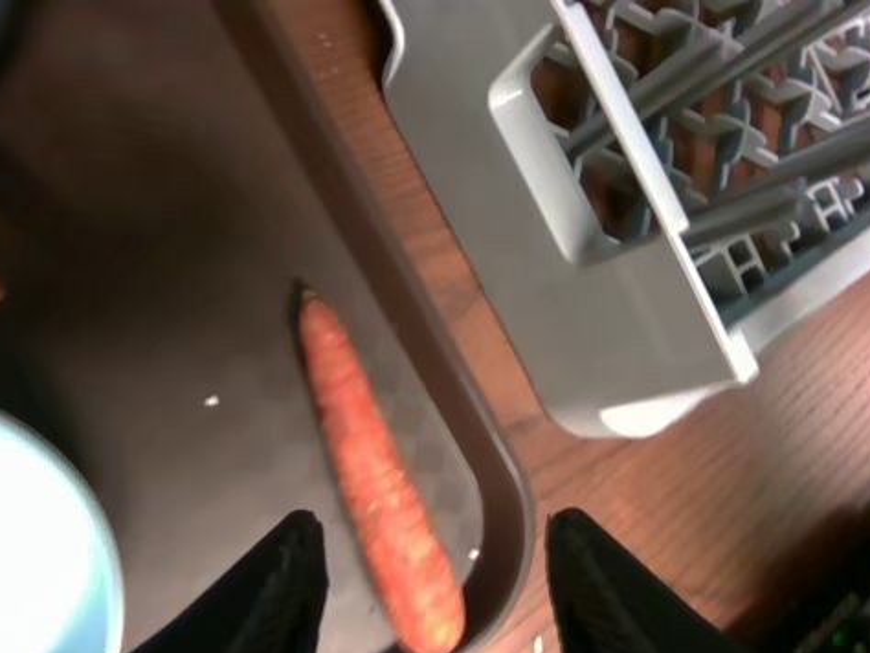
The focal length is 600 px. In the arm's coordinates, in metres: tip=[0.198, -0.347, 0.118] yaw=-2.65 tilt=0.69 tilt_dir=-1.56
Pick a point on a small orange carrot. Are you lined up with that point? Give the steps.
Small orange carrot: at (375, 481)
Where the gripper would land, going straight down: (299, 472)
Gap right in the picture ≈ 0.021 m
Gap up in the picture ≈ -0.001 m
Picture right, in the arm's axes = (cos(yaw), sin(yaw)) = (cos(-2.65), sin(-2.65)) = (-0.882, -0.472)
Picture up, in the arm's axes = (-sin(yaw), cos(yaw)) = (0.472, -0.882)
Move = gap right · picture right + gap up · picture up = 0.021 · (-0.882, -0.472) + (-0.001) · (0.472, -0.882) = (-0.019, -0.009) m
Goal = tip + move = (0.198, -0.347) + (-0.019, -0.009) = (0.179, -0.356) m
Distance to move = √((-0.019)² + (-0.009)²) = 0.021 m
Lined up (within 0.02 m)? 0.021 ≥ 0.02, so no
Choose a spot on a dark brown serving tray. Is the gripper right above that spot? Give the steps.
Dark brown serving tray: at (472, 441)
Where the gripper would land, going straight down: (299, 472)
Gap right in the picture ≈ 0.064 m
Gap up in the picture ≈ 0.011 m
Picture right, in the arm's axes = (cos(yaw), sin(yaw)) = (cos(-2.65), sin(-2.65)) = (-0.882, -0.472)
Picture up, in the arm's axes = (-sin(yaw), cos(yaw)) = (0.472, -0.882)
Move = gap right · picture right + gap up · picture up = 0.064 · (-0.882, -0.472) + 0.011 · (0.472, -0.882) = (-0.051, -0.040) m
Goal = tip + move = (0.198, -0.347) + (-0.051, -0.040) = (0.147, -0.387) m
Distance to move = √((-0.051)² + (-0.040)²) = 0.065 m
Lined up (within 0.02 m)? 0.065 ≥ 0.02, so no
